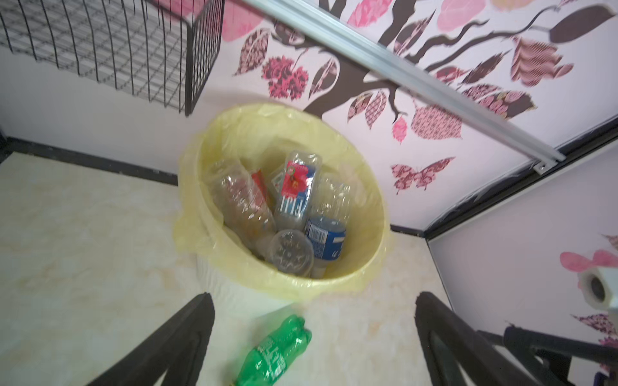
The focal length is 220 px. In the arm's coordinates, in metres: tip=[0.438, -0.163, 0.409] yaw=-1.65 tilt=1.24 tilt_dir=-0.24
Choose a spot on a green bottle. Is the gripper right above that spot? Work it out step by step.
Green bottle: pixel (269, 359)
Going straight down, the gripper lands at: (209, 372)
Offset right in the image ≈ 0.083 m
Offset up in the image ≈ 0.015 m
Image right, in the arm's axes = (cos(yaw), sin(yaw)) = (cos(-1.65), sin(-1.65)) = (-0.079, -0.997)
Image up, in the arm's axes = (-sin(yaw), cos(yaw)) = (0.997, -0.079)
Move = offset right * image right + offset up * image up = 0.083 * (-0.079, -0.997) + 0.015 * (0.997, -0.079) = (0.008, -0.084) m
Goal = tip + move = (0.438, -0.163) + (0.008, -0.084) = (0.446, -0.247) m
Distance to move = sqrt(0.008^2 + (-0.084)^2) = 0.084 m
Lined up (within 0.02 m)? 0.084 >= 0.02, so no
